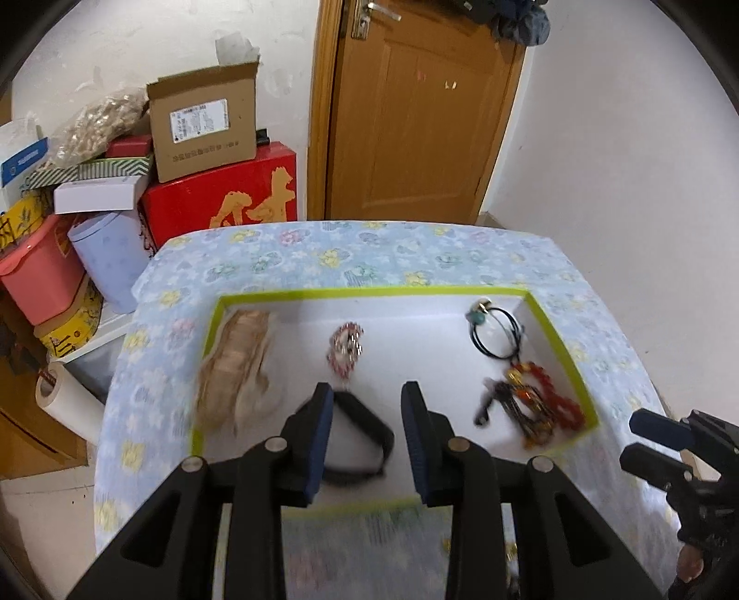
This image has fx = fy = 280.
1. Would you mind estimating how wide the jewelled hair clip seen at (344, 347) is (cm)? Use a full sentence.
The jewelled hair clip seen at (344, 347) has a width of 2.6 cm.
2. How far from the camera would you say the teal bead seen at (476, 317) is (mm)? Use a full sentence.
In camera coordinates, the teal bead seen at (476, 317) has a depth of 243 mm.
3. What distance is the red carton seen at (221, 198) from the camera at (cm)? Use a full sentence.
The z-distance from the camera to the red carton seen at (221, 198) is 57.7 cm.
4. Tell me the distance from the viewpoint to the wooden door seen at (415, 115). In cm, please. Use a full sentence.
The wooden door seen at (415, 115) sits 78.2 cm from the camera.
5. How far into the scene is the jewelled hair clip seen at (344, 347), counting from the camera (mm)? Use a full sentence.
In camera coordinates, the jewelled hair clip seen at (344, 347) has a depth of 208 mm.
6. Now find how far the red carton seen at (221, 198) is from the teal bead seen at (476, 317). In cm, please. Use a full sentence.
The red carton seen at (221, 198) lies at a distance from the teal bead seen at (476, 317) of about 62.5 cm.
